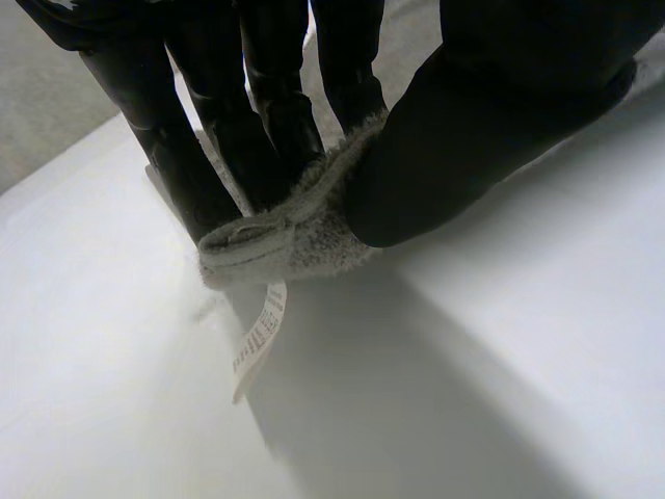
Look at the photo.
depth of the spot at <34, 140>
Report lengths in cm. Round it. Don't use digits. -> sixty-two centimetres
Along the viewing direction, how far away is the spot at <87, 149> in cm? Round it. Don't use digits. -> sixty centimetres
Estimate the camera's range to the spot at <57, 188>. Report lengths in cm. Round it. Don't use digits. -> fifty centimetres
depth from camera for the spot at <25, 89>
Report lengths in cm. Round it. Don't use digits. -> fifty-nine centimetres
